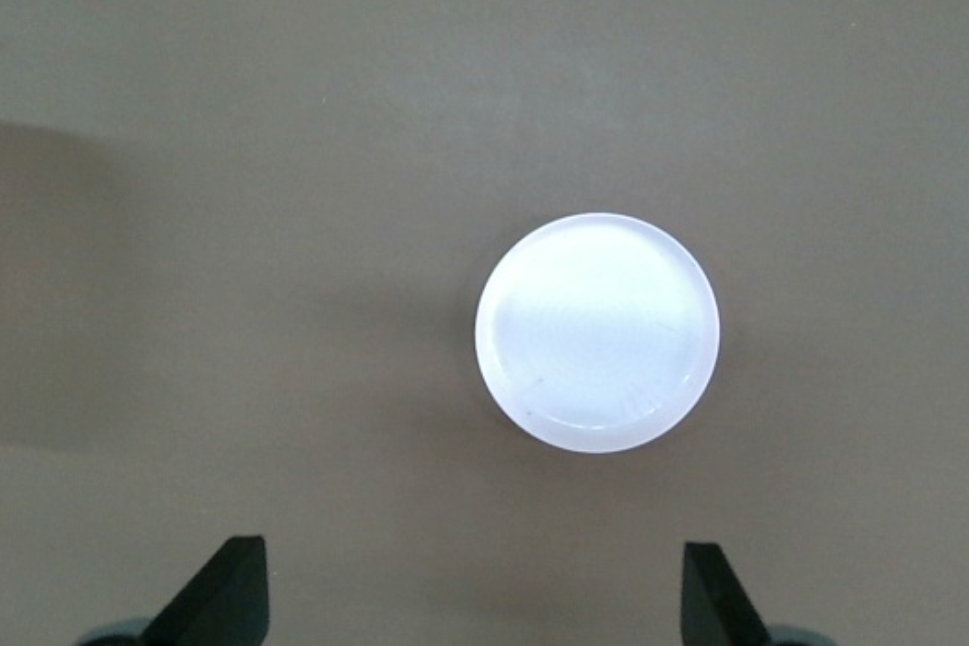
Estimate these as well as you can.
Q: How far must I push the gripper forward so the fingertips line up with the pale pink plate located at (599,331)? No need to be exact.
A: 0.38 m
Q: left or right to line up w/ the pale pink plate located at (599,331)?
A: right
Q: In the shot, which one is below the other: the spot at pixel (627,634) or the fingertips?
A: the spot at pixel (627,634)
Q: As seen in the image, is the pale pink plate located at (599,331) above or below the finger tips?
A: above
